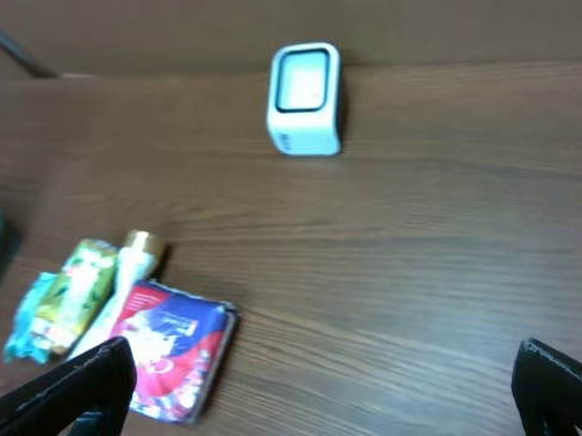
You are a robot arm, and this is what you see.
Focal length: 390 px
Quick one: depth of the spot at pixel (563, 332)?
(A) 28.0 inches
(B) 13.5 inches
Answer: B
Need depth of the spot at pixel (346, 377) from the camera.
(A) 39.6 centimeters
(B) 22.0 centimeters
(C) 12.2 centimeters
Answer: A
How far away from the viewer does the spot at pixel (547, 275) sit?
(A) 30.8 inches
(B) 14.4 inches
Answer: B
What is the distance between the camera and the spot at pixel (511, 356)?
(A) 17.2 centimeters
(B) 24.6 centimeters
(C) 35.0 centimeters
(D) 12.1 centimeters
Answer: C
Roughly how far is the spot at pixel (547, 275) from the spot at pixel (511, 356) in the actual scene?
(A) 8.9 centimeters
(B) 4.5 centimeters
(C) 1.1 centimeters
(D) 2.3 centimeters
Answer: A
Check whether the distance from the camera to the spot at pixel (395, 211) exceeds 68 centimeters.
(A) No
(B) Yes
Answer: A
